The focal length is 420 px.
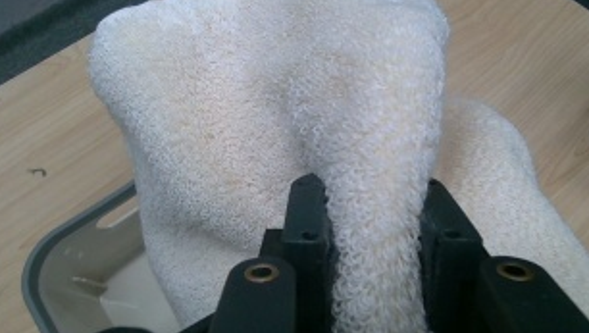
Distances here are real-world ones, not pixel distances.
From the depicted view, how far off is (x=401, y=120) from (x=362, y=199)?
0.02 m

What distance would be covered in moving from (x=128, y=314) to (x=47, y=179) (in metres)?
0.16

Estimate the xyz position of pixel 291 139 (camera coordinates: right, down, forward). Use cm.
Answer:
(-0.1, -0.7, 11.7)

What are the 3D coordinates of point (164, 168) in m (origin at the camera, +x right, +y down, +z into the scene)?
(-0.038, 0.001, 0.125)

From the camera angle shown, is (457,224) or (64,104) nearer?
(457,224)

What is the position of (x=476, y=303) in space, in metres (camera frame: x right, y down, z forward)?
(0.033, 0.025, 0.072)

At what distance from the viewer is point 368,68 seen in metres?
0.10

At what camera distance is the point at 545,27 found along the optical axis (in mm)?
481

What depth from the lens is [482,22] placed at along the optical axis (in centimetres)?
48.8

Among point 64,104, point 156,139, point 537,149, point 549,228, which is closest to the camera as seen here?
point 549,228

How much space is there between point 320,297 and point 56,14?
157.0cm

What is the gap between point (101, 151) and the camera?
0.43 m

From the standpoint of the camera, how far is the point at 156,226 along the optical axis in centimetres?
14.9

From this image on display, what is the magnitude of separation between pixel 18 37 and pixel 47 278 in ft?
4.30

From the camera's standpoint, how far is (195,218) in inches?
4.83

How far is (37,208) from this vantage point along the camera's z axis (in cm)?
40.4

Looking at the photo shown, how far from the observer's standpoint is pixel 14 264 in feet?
1.25

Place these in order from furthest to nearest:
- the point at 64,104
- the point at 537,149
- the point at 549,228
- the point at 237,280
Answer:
the point at 64,104 → the point at 537,149 → the point at 549,228 → the point at 237,280

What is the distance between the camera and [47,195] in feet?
1.34

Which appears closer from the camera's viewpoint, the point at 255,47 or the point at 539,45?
the point at 255,47

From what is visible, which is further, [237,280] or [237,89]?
[237,89]

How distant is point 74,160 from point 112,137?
4.2 cm

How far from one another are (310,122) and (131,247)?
31.0 cm
